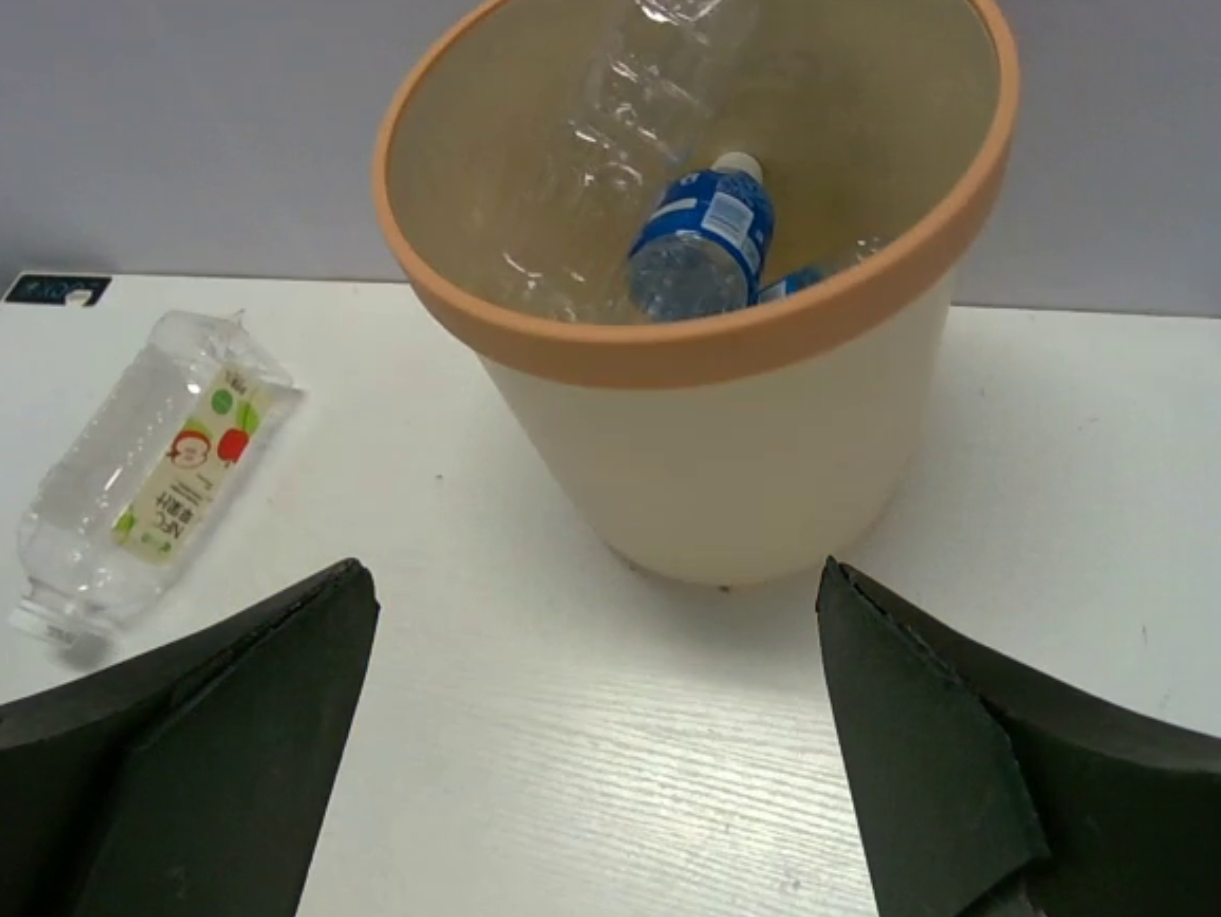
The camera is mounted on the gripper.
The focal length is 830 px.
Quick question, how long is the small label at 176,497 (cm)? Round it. 14 centimeters.
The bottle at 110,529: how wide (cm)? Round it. Just about 10 centimeters.
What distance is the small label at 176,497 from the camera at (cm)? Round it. About 53 centimeters.
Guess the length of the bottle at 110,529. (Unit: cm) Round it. 23 centimeters end to end.
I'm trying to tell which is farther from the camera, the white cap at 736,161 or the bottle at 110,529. It's the bottle.
